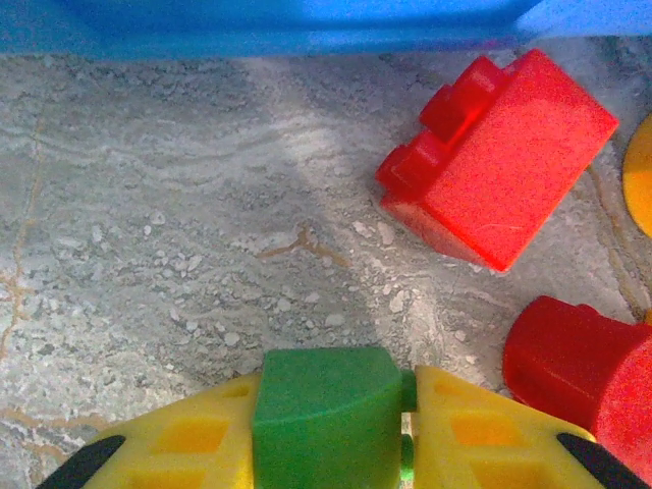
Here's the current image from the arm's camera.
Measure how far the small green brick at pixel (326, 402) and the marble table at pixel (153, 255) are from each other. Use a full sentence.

The actual distance between the small green brick at pixel (326, 402) and the marble table at pixel (153, 255) is close to 51 millimetres.

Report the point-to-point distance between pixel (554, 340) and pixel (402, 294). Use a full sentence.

The Euclidean distance from pixel (554, 340) to pixel (402, 294) measures 34 millimetres.

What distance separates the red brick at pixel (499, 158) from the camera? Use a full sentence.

The distance from the camera to the red brick at pixel (499, 158) is 64 millimetres.

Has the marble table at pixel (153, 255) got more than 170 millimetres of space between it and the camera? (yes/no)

no

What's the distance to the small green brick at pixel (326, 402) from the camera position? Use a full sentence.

The distance between the lens and the small green brick at pixel (326, 402) is 70 millimetres.

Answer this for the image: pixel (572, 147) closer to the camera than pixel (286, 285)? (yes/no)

yes

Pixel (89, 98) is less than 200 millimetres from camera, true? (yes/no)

yes

